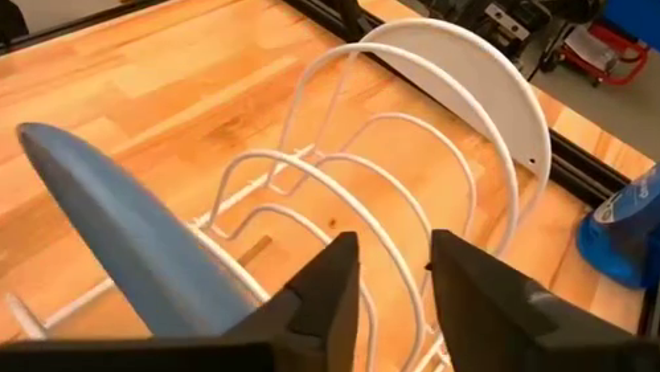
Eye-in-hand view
- Which one is less deep in the scene, pixel column 19, row 15 or pixel column 394, row 278? Use a full sentence.
- From the camera's viewpoint, the closer of pixel column 19, row 15 and pixel column 394, row 278 is pixel column 394, row 278.
- Which one is less deep in the scene, pixel column 632, row 123 or pixel column 606, row 200? Use a full sentence.
- From the camera's viewpoint, the closer of pixel column 632, row 123 and pixel column 606, row 200 is pixel column 606, row 200.
- Pixel column 4, row 33 is how far from the camera? Use a full sentence.
- The depth of pixel column 4, row 33 is 0.498 metres.
- Could you estimate how far pixel column 251, row 170 is from the camera? Use a full sentence.
- Pixel column 251, row 170 is at a depth of 0.474 metres.
- Between pixel column 251, row 170 and pixel column 4, row 33, what's the distance? Use a full sentence.
- The distance of pixel column 251, row 170 from pixel column 4, row 33 is about 0.330 metres.
- Report the depth value at pixel column 32, row 78. Use a full sentence.
- Pixel column 32, row 78 has a depth from the camera of 0.481 metres.
- What's the spatial distance between pixel column 32, row 78 and pixel column 394, row 278? Use a full sentence.
- A string stretched from pixel column 32, row 78 to pixel column 394, row 278 would measure 0.452 metres.
